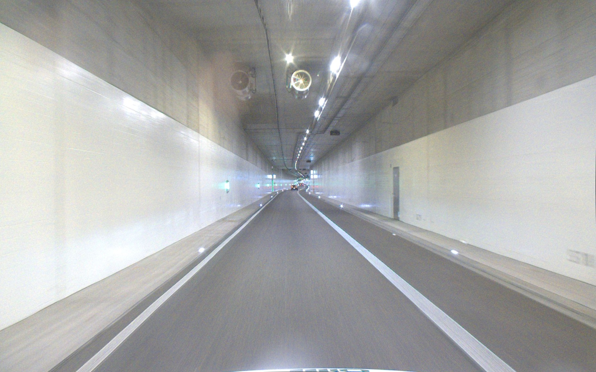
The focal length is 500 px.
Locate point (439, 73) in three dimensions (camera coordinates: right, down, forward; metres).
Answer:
(4.15, -3.17, 15.23)

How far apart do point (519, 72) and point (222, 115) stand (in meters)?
14.4

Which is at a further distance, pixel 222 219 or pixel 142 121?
pixel 222 219

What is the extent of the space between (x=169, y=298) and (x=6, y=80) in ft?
10.8

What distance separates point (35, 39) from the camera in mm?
5766

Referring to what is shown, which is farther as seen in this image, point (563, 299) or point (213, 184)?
point (213, 184)

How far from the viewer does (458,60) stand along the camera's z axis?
13.6 metres

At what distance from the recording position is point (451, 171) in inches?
560

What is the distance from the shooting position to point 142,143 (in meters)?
9.91

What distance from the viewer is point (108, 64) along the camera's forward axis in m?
8.14

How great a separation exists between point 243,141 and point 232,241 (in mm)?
18859

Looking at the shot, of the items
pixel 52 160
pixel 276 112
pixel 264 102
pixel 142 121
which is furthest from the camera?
pixel 276 112

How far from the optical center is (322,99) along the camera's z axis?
2254 cm

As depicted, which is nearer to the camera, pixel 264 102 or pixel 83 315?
pixel 83 315

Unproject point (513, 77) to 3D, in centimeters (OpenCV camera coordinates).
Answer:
(433, -208, 1030)

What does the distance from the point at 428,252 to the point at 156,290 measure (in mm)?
6714

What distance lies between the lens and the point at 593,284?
7.57 metres

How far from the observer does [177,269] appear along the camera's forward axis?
905cm

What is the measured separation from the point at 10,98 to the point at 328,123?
25.5m

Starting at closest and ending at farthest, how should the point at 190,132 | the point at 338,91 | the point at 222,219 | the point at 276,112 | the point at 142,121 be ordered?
the point at 142,121 → the point at 190,132 → the point at 338,91 → the point at 222,219 → the point at 276,112

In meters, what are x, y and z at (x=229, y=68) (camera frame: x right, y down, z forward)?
(-2.92, -4.34, 19.97)

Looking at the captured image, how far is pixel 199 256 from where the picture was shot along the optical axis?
10.7 meters

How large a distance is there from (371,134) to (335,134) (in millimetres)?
6449
